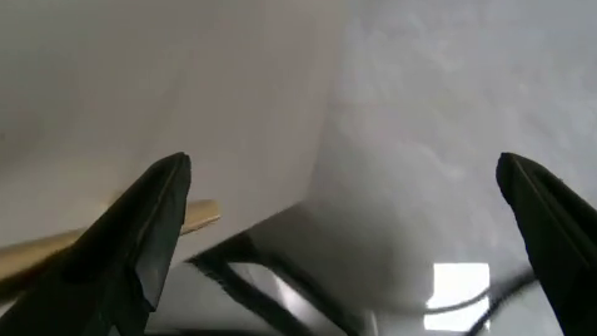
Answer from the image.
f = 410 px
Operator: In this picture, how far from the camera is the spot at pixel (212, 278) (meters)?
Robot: 0.521 m
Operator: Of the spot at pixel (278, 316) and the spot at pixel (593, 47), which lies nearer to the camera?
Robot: The spot at pixel (278, 316)
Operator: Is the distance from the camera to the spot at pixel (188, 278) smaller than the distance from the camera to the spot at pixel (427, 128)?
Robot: Yes
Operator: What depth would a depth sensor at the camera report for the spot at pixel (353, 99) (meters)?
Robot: 0.709 m
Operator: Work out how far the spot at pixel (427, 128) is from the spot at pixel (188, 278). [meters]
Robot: 0.449 m
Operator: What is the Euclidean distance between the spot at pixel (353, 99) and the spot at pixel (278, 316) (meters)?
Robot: 0.382 m
